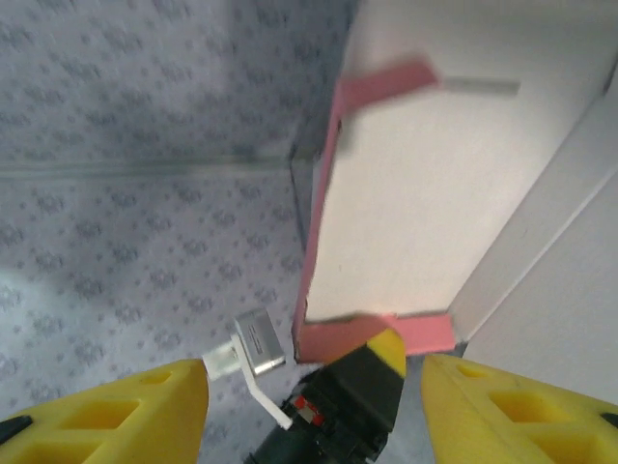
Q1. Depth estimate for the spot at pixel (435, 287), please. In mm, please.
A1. 290 mm.

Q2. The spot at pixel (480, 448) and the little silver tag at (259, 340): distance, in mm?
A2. 209 mm.

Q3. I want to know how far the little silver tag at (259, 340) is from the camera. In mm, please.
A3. 259 mm.

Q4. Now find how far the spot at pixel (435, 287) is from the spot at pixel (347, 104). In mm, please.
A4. 183 mm.

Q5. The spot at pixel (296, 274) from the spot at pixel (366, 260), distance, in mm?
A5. 571 mm.

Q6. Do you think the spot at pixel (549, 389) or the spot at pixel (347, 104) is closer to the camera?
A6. The spot at pixel (549, 389).

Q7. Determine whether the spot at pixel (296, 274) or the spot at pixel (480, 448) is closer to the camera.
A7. The spot at pixel (480, 448).

